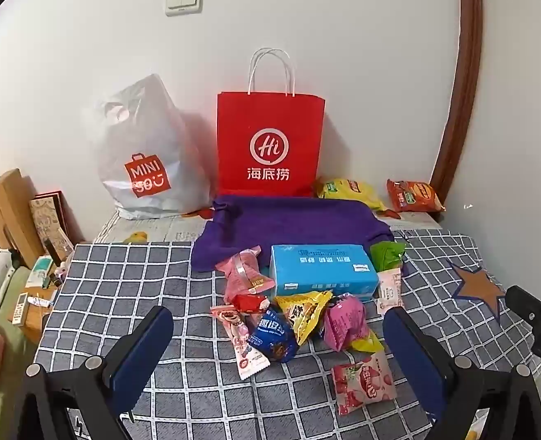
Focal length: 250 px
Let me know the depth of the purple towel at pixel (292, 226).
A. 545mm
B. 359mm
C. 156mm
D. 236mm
A. 545mm

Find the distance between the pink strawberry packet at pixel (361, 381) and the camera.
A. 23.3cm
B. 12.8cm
A. 23.3cm

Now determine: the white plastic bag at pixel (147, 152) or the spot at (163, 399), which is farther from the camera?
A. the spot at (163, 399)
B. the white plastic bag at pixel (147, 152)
B. the white plastic bag at pixel (147, 152)

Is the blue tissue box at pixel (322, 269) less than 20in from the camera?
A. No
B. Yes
B. Yes

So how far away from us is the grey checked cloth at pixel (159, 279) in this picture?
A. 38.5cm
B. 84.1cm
A. 38.5cm

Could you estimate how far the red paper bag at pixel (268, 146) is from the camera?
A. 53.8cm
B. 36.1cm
A. 53.8cm

